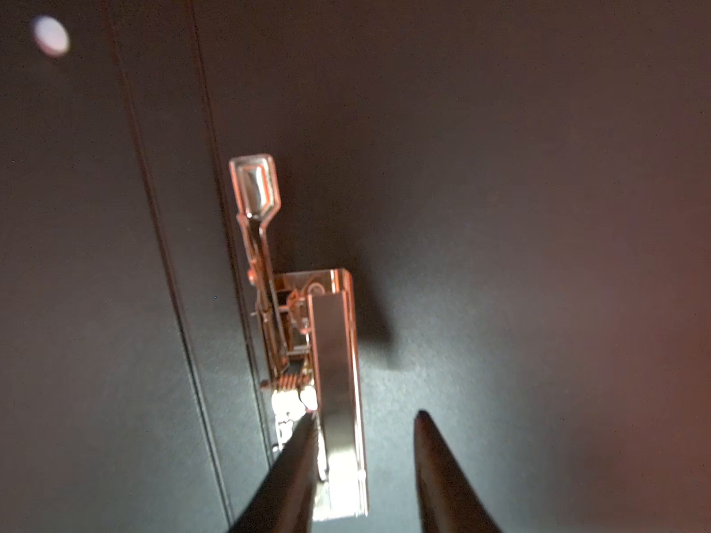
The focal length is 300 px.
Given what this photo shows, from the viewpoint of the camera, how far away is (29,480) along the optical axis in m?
0.11

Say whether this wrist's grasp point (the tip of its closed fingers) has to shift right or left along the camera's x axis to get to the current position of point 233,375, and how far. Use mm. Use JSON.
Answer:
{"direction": "left", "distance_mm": 44}

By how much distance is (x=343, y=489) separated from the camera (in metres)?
0.09

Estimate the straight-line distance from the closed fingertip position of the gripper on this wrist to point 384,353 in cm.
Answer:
2.6

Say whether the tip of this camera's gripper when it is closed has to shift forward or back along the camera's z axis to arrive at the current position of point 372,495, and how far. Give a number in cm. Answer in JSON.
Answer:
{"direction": "forward", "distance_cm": 3.4}

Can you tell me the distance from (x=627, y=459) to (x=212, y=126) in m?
0.22

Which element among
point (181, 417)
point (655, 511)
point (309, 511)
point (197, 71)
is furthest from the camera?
point (655, 511)

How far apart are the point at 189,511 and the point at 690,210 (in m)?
0.22

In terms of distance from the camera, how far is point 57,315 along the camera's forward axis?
0.10m

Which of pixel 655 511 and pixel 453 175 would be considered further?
pixel 655 511

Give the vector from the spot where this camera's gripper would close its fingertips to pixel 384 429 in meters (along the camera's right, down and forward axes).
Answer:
(0.010, 0.012, 0.025)

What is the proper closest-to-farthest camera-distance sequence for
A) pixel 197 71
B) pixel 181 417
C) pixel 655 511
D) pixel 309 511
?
1. pixel 309 511
2. pixel 197 71
3. pixel 181 417
4. pixel 655 511

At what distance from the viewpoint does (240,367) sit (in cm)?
10.7

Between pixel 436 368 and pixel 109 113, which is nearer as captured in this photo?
pixel 109 113

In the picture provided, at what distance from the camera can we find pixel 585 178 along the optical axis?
0.10 m

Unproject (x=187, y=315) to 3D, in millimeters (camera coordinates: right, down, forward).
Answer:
(-55, 15, 100)

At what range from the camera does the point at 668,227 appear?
110mm

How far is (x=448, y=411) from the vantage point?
0.399 ft

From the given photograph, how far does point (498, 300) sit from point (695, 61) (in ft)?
0.32

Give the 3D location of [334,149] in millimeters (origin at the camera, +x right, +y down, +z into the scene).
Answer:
(-6, -34, 91)

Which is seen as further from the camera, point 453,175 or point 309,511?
point 453,175

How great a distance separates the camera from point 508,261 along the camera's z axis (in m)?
0.11

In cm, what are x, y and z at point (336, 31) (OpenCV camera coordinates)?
(-0.5, -6.3, 8.4)

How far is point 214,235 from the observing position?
0.309 feet

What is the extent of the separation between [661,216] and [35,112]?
0.20m

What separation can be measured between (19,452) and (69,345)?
4.3 centimetres

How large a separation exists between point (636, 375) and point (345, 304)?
135mm
